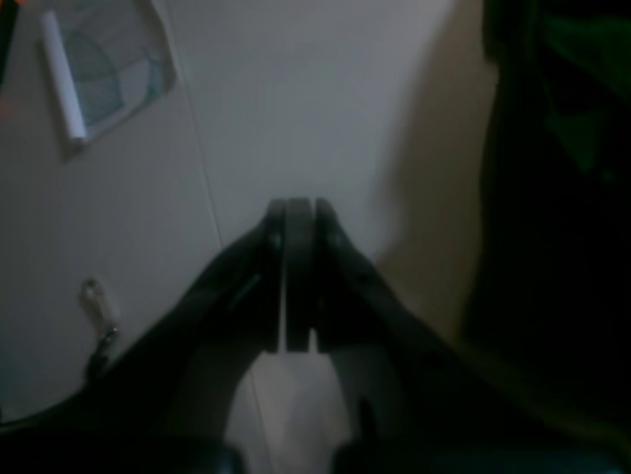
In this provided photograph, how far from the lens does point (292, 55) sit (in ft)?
0.747

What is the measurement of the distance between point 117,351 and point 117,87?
196 millimetres

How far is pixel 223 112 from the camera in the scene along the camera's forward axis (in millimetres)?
238

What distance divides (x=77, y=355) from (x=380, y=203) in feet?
0.792

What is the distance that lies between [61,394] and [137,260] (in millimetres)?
118

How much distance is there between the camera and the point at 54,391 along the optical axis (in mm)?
255

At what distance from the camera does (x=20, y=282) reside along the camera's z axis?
10.96 inches

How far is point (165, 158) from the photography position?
0.247 m

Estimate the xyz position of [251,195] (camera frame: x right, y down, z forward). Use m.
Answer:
(-0.041, -0.026, 0.224)

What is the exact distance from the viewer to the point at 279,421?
7.89 inches

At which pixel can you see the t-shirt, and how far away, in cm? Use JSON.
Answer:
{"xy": [594, 164], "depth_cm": 17.1}

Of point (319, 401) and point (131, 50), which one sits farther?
point (131, 50)

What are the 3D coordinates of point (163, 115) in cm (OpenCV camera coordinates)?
(-10.9, -8.7, 25.1)

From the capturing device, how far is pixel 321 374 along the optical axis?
0.645 ft

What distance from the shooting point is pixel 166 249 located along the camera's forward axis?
240 millimetres

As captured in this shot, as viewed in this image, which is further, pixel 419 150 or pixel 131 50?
pixel 131 50

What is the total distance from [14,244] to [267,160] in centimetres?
23.5
